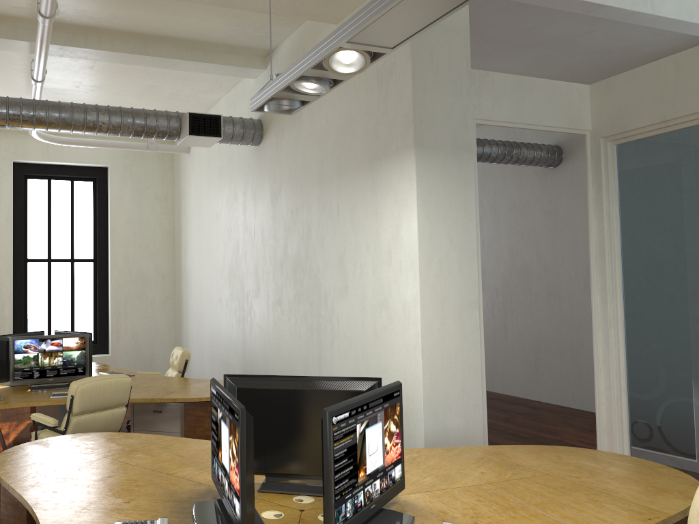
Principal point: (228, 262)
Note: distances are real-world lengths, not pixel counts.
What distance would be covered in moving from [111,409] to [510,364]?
7004 mm

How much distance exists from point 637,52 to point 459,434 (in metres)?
5.48

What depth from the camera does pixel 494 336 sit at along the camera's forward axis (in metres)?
9.93

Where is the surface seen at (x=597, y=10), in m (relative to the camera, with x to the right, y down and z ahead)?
(3.24, -2.21, 5.31)

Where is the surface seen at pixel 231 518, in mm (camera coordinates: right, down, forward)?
(10, 1052, 2477)

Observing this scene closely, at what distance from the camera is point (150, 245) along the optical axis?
10.8m

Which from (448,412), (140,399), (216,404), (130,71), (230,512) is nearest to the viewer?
(230,512)

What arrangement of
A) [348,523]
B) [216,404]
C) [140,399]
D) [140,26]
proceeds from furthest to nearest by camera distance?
[140,26]
[140,399]
[216,404]
[348,523]

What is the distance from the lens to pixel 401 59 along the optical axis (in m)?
4.61

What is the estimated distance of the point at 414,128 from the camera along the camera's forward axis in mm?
4461

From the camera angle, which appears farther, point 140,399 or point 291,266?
point 291,266

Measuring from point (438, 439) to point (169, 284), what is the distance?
7026 mm

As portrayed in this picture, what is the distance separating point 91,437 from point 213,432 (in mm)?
1527

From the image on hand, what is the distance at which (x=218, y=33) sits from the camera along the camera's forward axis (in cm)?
638

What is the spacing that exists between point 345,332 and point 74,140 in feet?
19.1

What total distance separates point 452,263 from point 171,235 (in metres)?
6.98

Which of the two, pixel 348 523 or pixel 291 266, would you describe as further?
pixel 291 266

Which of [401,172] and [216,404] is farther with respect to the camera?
[401,172]

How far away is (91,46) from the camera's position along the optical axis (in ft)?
20.9

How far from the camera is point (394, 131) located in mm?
4692

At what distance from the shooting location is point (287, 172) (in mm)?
6488

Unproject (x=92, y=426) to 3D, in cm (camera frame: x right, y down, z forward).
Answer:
(-115, 139, 513)

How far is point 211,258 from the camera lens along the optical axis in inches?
351
